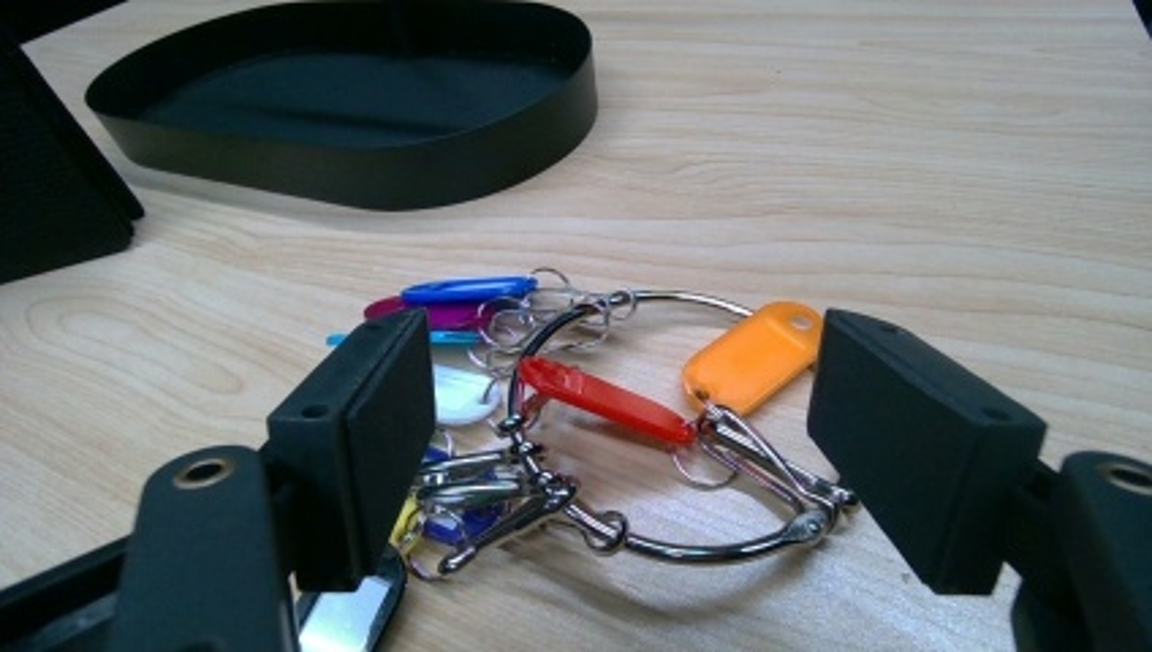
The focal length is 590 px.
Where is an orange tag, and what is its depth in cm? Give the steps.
Location: (756, 357)
Opposite edges: (734, 328), (778, 387)
Size in the image = √((778 − 734)² + (387 − 328)²) = 74 px
True size ≈ 2.1 cm
Depth = focal length × true size ÷ size in the image = 590 × 2.1 ÷ 74 = 16.7 cm
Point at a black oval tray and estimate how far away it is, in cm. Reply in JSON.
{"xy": [398, 104], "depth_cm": 32.0}
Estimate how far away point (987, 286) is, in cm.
17.9
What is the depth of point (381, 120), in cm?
30.9
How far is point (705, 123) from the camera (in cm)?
26.7
